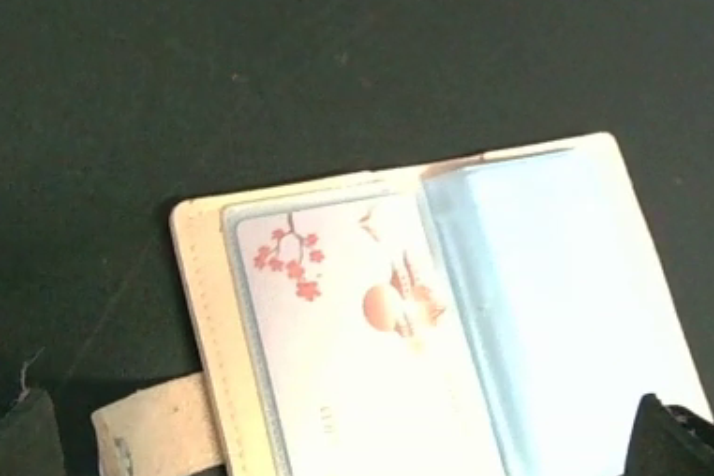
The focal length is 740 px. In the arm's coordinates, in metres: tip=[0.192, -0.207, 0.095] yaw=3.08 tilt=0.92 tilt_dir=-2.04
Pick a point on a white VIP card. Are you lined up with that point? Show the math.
White VIP card: pixel (379, 401)
Going straight down, the gripper lands at: (178, 451)
Error right in the image ≈ 0.052 m
Error up in the image ≈ 0.014 m
Image right, in the arm's axes = (cos(yaw), sin(yaw)) = (cos(3.08), sin(3.08)) = (-0.998, 0.062)
Image up, in the arm's axes = (-sin(yaw), cos(yaw)) = (-0.062, -0.998)
Move = error right * image right + error up * image up = 0.052 * (-0.998, 0.062) + 0.014 * (-0.062, -0.998) = (-0.053, -0.011) m
Target = tip + move = (0.192, -0.207) + (-0.053, -0.011) = (0.139, -0.218) m
Distance to move = sqrt((-0.053)^2 + (-0.011)^2) = 0.054 m
Lined up (within 0.02 m)? 0.054 >= 0.02, so no
